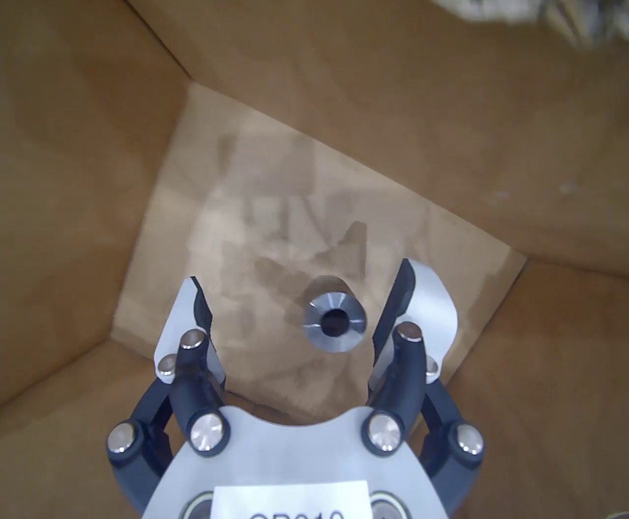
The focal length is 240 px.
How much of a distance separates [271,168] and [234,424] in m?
0.163

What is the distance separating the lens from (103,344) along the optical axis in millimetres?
194

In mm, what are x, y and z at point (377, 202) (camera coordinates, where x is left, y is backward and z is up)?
(-54, -184, 40)

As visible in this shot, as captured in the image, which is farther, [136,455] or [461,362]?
[461,362]

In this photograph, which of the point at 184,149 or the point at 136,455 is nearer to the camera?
the point at 136,455

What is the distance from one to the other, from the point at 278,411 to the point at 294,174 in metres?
0.207

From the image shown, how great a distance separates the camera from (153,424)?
74mm

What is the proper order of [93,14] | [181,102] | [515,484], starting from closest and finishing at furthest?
[93,14] < [515,484] < [181,102]

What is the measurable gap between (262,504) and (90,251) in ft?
0.579

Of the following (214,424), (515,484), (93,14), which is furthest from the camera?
(515,484)

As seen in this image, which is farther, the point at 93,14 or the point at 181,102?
the point at 181,102

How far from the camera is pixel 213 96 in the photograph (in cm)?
17.2

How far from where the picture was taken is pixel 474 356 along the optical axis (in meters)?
0.196

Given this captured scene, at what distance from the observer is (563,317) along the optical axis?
0.470 ft

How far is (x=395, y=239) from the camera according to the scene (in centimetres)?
18.8

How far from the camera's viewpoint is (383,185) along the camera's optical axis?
18.1cm

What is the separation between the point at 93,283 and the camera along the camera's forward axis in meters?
0.163

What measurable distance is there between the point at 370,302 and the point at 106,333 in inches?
8.91

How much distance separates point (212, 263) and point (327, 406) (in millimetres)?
165

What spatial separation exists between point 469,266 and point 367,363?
11.9 centimetres

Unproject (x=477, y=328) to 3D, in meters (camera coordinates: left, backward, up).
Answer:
(-0.147, -0.199, -0.064)

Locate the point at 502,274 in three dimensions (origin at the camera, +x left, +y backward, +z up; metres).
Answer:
(-0.162, -0.189, -0.017)

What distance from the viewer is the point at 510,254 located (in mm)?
187
